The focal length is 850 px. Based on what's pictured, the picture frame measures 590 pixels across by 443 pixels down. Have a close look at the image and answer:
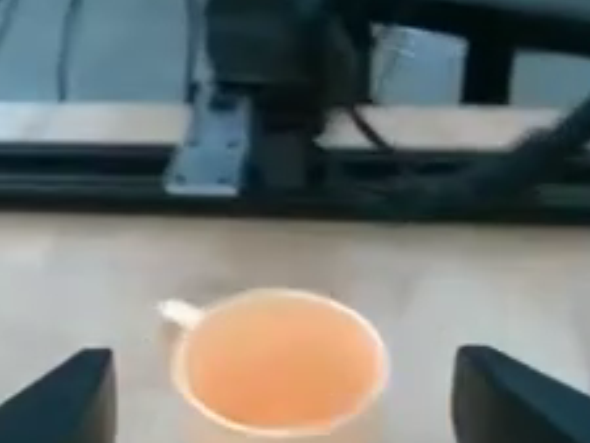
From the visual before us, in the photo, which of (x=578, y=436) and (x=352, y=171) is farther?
(x=352, y=171)

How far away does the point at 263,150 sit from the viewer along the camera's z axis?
23.05 inches

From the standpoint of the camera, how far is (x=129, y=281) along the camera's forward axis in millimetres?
530

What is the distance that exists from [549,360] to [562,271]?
0.086 m

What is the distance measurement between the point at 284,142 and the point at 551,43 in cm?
31.1

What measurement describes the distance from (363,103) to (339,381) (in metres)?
0.395

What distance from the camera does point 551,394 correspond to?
0.092 m

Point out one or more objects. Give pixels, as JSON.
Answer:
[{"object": "handled orange mug", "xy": [279, 418]}]

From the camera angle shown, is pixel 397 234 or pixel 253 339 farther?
pixel 397 234

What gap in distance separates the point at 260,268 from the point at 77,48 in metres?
2.751

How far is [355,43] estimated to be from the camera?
83.1cm

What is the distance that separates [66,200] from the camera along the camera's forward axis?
59.6cm

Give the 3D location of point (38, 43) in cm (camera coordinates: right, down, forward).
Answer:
(-99.3, -68.7, 320.4)

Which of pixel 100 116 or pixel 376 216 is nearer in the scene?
pixel 376 216

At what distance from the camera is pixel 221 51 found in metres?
0.528

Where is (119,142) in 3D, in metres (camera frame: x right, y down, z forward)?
(-0.139, -0.062, 0.659)

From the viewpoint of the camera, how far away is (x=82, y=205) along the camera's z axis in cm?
59.7

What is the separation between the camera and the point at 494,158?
578mm
